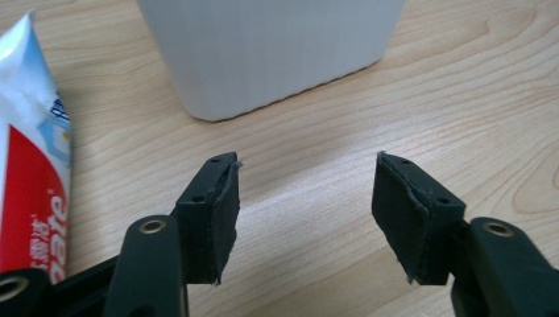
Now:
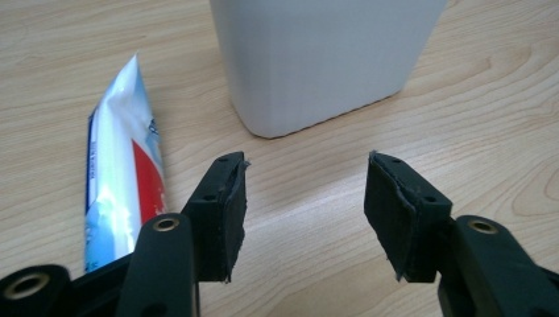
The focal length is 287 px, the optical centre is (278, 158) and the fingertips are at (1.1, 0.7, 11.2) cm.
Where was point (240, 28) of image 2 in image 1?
out of view
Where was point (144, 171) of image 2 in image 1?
[26, 166]
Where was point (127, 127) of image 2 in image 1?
[6, 109]
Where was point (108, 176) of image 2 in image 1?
out of view
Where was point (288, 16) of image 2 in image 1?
out of view
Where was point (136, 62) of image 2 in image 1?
[28, 25]
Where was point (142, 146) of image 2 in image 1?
[29, 135]
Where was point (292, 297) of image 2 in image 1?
out of view
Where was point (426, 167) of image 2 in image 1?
[407, 153]
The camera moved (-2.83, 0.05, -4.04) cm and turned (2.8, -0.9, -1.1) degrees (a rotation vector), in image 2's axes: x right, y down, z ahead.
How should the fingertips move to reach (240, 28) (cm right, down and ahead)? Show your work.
Same point in image 1: out of view, so can't triangulate
Depth by eye ≈ 13.9 cm
Right of the camera = (x − centre x) × depth ÷ focal length = (240 − 278) × 13.9 ÷ 287 = -1.8 cm
Down from the camera = (y − centre y) × depth ÷ focal length = (28 − 158) × 13.9 ÷ 287 = -6.3 cm
From the fingertips = (right, down, depth) − fingertips = (-1.8, -6.3, 13.9) − (1.1, 0.7, 11.2) = (-2.9, -7.0, 2.7) cm
If I closed now, would that point be between the fingertips? no
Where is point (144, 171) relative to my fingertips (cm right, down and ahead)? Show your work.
Same point in image 1: (26, 166)
Lens distortion: small
With the camera's turn undone = (26, 166) rotated by (-2.8, 0.9, 1.1) degrees = (33, 175)
Parallax in x = 33 − 144 = -111 px
Pixels from centre = 33 − 278 = -245 px
Depth = (focal length × move right − pixels from centre × move ahead) ÷ parallax = (287 × (-2.83) − (-245) × (-4.04)) ÷ (-111) = (-812.21 − 989.8) ÷ (-111) = -1802.01 ÷ (-111) = 16.2 cm
Right of the camera = (x − centre x) × depth ÷ focal length = (144 − 278) × 16.2 ÷ 287 = -7.6 cm
Down from the camera = (y − centre y) × depth ÷ focal length = (171 − 158) × 16.2 ÷ 287 = 0.7 cm
From the fingertips = (right, down, depth) − fingertips = (-7.6, 0.7, 16.2) − (1.1, 0.7, 11.2) = (-8.7, 0.0, 5.0) cm
If I closed now, would that point be between the fingertips? no
